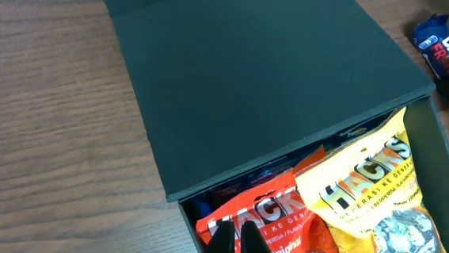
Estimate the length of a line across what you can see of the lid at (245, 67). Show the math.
Real size ≈ 19.5 cm
Edge pixels: (138, 101), (378, 26)
Size in pixels = √((378 − 138)² + (101 − 26)²) = 251 px
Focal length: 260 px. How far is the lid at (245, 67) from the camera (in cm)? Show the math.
Distance = focal length × real size ÷ size in pixels = 260 × 19.5 ÷ 251 = 20.2 cm
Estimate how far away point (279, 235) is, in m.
0.175
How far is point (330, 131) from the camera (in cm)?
17.0
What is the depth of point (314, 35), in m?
0.203
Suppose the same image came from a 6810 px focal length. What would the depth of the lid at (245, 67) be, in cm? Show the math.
Distance = focal length × real size ÷ size in pixels = 6810 × 19.5 ÷ 251 = 529.1 cm
